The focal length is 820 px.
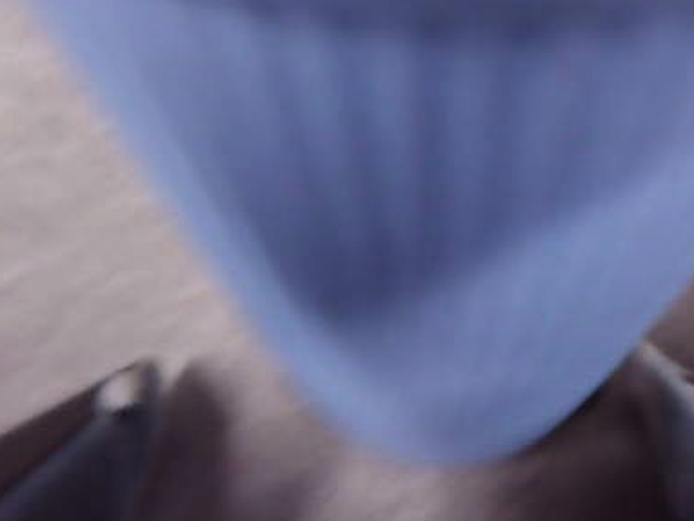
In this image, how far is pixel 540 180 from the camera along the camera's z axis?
1.91 inches

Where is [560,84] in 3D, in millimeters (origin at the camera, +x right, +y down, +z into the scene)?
(11, -9, 40)

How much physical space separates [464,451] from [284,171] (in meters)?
0.08

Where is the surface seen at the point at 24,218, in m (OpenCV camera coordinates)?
(-0.060, -0.008, 0.159)

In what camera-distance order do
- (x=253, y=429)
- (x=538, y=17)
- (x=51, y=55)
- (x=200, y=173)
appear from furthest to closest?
(x=51, y=55)
(x=253, y=429)
(x=200, y=173)
(x=538, y=17)

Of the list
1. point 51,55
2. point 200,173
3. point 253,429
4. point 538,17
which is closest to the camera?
point 538,17

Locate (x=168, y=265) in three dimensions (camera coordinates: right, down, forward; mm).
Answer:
(-32, 1, 152)

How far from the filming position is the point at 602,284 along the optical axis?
0.07 metres

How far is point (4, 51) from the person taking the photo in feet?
0.60

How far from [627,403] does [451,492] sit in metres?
0.03

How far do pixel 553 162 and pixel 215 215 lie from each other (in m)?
0.03

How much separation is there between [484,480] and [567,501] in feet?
0.04

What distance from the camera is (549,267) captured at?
0.06 meters

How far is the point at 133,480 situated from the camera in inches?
4.79

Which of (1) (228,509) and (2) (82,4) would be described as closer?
(2) (82,4)

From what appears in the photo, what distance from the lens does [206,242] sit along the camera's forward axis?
0.253ft

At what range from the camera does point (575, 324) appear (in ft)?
0.24

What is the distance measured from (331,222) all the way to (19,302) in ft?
0.36

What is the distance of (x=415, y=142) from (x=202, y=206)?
2.5cm

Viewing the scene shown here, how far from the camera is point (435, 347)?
7.5 cm

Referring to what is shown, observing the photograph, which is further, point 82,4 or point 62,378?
point 62,378

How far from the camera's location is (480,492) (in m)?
0.13

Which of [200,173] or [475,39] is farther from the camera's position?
[200,173]
